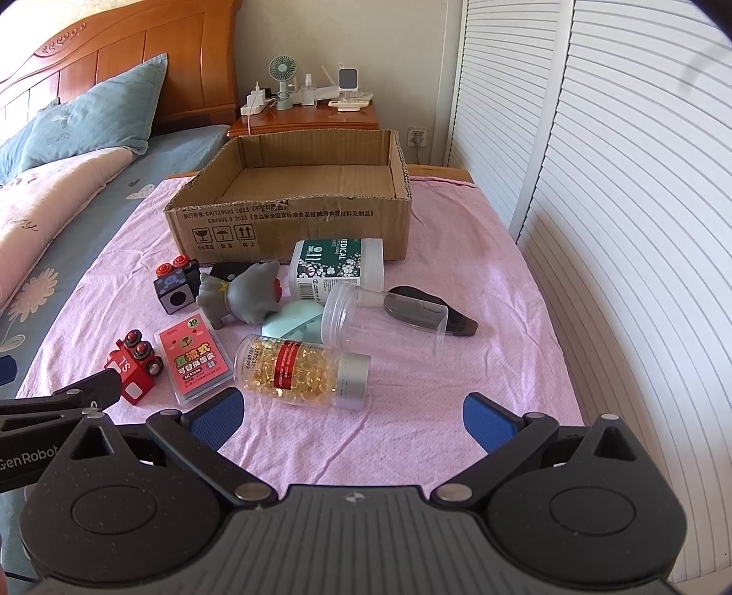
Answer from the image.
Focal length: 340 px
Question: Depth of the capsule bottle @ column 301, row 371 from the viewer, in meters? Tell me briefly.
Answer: Close to 0.224 meters.

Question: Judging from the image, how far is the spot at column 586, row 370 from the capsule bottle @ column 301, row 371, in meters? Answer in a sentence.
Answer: It's about 0.501 meters.

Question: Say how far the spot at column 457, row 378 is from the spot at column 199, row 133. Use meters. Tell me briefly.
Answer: Roughly 1.151 meters.

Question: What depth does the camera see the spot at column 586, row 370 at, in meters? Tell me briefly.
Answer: Around 0.477 meters.

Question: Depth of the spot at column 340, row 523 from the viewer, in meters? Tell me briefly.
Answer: Roughly 0.049 meters.

